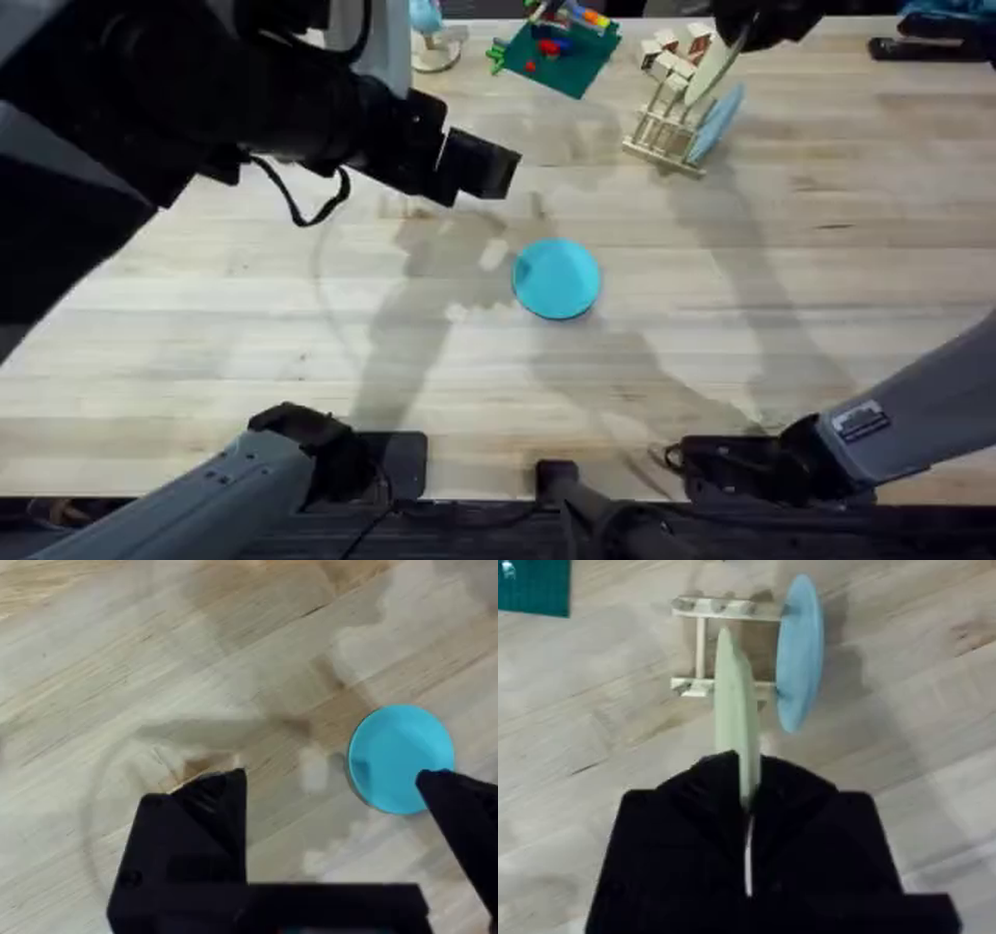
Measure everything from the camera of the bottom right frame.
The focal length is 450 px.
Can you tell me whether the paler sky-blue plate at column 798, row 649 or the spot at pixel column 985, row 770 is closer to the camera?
The paler sky-blue plate at column 798, row 649.

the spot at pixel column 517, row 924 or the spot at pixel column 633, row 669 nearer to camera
The spot at pixel column 633, row 669.

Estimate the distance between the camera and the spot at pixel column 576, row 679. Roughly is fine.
40 centimetres.

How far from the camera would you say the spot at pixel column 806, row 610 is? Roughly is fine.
29 centimetres.

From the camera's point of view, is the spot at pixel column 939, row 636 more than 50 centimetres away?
No.

